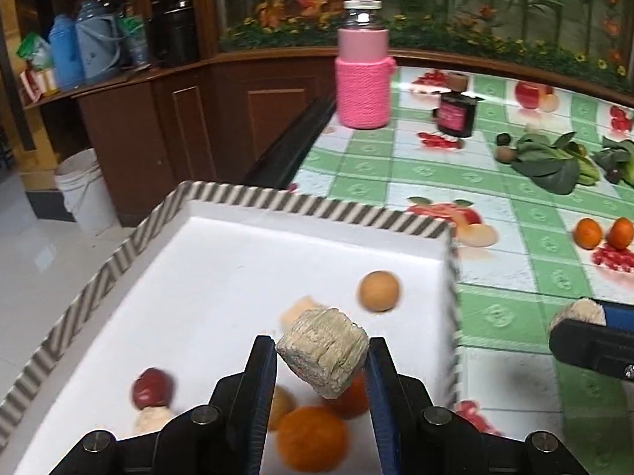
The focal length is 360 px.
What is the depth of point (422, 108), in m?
0.56
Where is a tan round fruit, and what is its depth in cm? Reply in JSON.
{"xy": [379, 292], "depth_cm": 22.4}
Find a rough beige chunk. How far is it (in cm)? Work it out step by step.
Position in the image: (323, 352)
Edges: (292, 322), (355, 373)
Size in the image = sqrt((355 - 292)^2 + (373 - 322)^2) = 81 px
Physical size ≈ 2.5 cm
Distance from the camera = focal length * physical size / size in the image = 360 * 2.5 / 81 = 11.1 cm
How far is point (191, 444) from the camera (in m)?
0.07
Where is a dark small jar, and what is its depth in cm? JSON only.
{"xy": [455, 114], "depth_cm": 45.5}
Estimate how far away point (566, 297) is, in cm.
24.5
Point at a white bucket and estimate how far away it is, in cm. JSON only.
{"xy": [83, 194], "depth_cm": 147.8}
